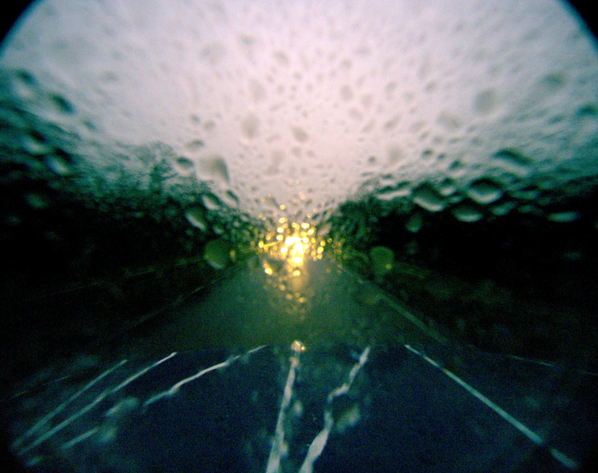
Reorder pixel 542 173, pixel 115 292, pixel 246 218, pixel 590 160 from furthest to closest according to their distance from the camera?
1. pixel 246 218
2. pixel 542 173
3. pixel 590 160
4. pixel 115 292

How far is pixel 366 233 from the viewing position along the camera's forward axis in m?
28.4

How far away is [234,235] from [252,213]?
9148 millimetres

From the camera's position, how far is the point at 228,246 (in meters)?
40.7

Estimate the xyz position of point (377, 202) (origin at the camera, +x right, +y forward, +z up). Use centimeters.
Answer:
(981, 2678, 463)

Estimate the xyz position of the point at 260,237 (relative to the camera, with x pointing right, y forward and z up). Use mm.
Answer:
(-12957, 68596, 368)

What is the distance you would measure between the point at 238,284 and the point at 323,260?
24.1 feet

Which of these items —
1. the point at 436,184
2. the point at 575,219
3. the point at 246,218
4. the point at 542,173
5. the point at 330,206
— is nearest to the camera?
the point at 575,219

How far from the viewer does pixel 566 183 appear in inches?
267

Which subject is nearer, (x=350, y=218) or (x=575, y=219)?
(x=575, y=219)

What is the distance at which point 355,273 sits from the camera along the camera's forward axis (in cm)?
924

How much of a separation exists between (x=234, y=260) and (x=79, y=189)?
2774cm

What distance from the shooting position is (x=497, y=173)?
1005 cm

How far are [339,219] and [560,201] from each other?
39643 mm

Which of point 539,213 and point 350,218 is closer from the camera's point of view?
point 539,213

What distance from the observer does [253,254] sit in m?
19.0

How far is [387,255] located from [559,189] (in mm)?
12863

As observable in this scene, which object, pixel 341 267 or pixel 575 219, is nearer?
pixel 575 219

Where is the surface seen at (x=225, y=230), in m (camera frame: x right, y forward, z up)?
(-15.52, 43.72, 1.78)

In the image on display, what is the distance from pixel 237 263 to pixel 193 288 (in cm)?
565

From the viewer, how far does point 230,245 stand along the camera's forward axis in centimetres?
4233

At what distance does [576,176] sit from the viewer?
6.81m

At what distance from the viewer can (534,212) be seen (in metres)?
7.51
